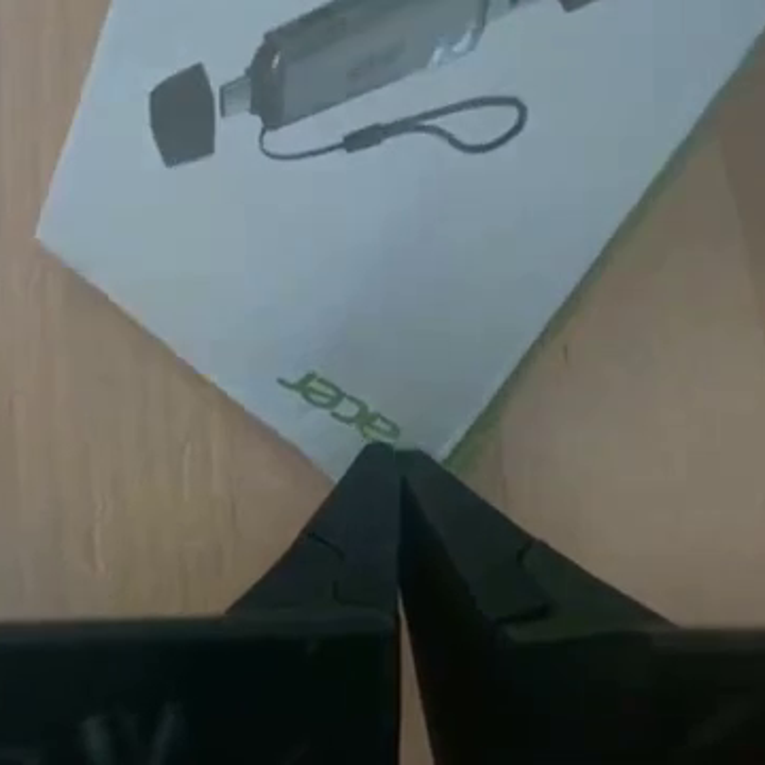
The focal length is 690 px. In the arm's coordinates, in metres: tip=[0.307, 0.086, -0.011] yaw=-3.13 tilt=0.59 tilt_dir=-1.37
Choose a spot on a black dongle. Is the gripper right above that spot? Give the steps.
Black dongle: pixel (351, 58)
Where the gripper would land: (410, 499)
Offset right in the picture ~ -0.007 m
Offset up in the picture ~ 0.064 m
Picture right, in the arm's axes = (cos(yaw), sin(yaw)) = (cos(-3.13), sin(-3.13)) = (-1.000, -0.012)
Picture up, in the arm's axes = (-sin(yaw), cos(yaw)) = (0.012, -1.000)
Move = offset right * picture right + offset up * picture up = -0.007 * (-1.000, -0.012) + 0.064 * (0.012, -1.000) = (0.008, -0.064) m
New position = tip + move = (0.307, 0.086) + (0.008, -0.064) = (0.315, 0.022) m
Length of the move = sqrt(0.008**2 + (-0.064)**2) = 0.064 m
Lined up (within 0.02 m)? 0.064 >= 0.02, so no
